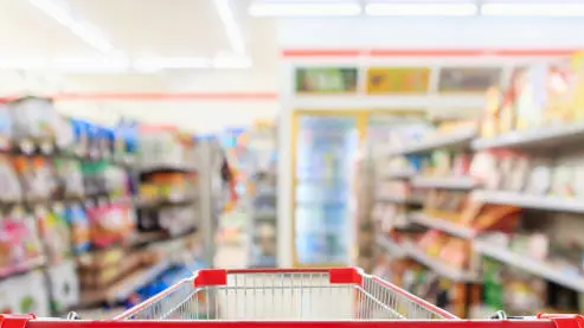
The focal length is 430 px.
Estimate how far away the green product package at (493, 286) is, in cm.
273.0
